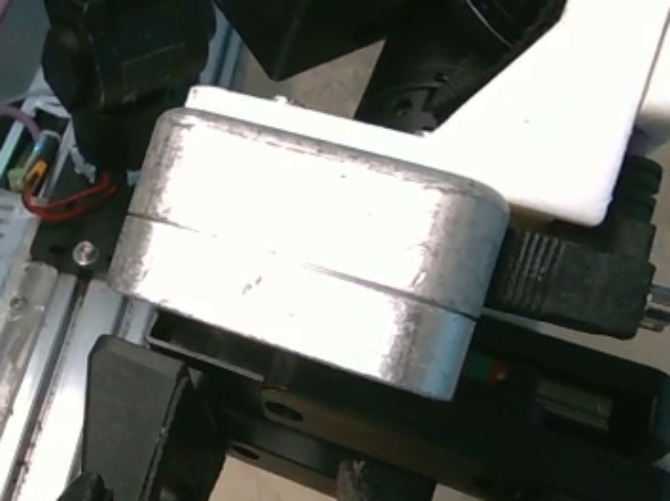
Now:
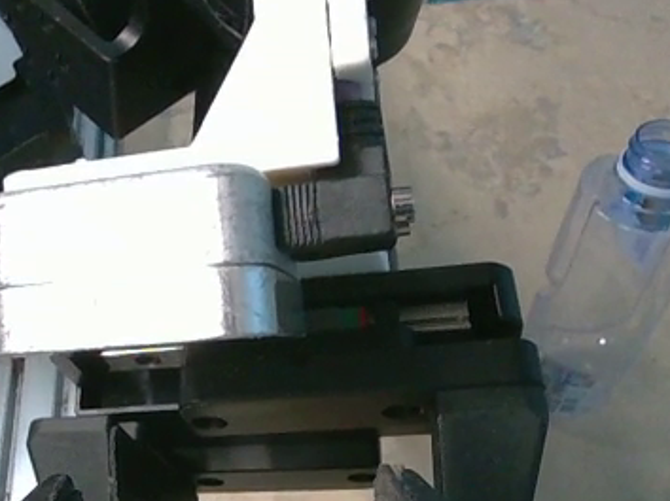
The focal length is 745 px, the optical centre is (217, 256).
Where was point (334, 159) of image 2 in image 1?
moved
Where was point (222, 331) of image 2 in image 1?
moved
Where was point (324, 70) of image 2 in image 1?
moved
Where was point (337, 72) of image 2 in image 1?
moved
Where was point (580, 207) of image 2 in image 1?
out of view
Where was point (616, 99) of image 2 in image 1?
out of view
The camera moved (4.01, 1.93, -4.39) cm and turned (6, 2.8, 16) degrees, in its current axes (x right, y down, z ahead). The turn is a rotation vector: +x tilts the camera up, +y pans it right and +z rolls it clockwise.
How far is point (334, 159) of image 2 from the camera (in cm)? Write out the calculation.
In image 1: it moved, so can't triangulate
Depth ~ 10.2 cm
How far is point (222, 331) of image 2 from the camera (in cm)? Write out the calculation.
In image 1: it moved, so can't triangulate
Depth ~ 9.2 cm
